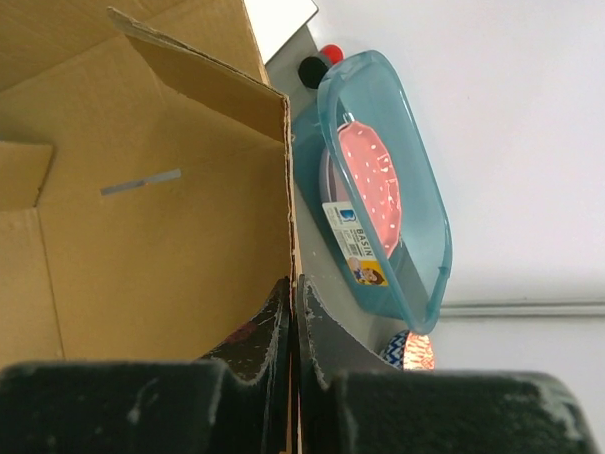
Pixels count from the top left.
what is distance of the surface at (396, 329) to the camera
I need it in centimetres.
About 63 cm.
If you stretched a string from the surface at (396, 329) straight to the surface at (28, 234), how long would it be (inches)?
About 21 in.
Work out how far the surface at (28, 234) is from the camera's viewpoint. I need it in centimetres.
About 22 cm.
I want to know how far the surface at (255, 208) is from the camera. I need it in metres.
About 0.17 m.
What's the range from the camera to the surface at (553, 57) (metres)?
About 0.48 m.
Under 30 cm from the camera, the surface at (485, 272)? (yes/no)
No.
